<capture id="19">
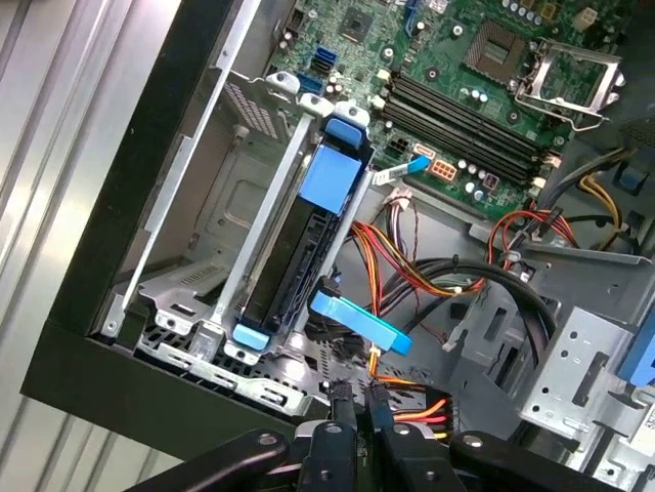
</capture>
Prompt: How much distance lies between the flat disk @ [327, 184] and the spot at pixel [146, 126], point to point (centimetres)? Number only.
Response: 8.1

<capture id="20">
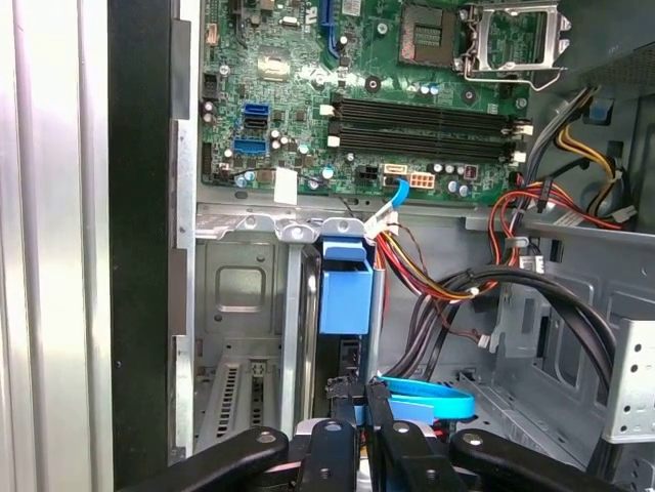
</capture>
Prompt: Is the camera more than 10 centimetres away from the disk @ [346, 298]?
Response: yes

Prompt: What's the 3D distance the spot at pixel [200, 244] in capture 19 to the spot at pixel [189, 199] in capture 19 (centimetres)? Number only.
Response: 6.8

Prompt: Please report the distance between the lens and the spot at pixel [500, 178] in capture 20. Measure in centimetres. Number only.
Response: 32.1

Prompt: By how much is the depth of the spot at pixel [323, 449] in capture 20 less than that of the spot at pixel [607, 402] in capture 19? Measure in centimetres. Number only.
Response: 9.9

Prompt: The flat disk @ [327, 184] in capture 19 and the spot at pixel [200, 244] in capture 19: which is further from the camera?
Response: spot at pixel [200, 244] in capture 19

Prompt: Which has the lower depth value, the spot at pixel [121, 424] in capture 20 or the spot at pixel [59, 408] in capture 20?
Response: spot at pixel [121, 424] in capture 20

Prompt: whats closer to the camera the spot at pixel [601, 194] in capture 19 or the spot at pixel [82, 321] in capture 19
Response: spot at pixel [82, 321] in capture 19

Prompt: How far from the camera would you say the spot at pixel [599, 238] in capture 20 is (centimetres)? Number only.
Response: 24.3

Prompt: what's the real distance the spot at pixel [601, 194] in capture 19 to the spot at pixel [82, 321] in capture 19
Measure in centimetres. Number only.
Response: 33.8

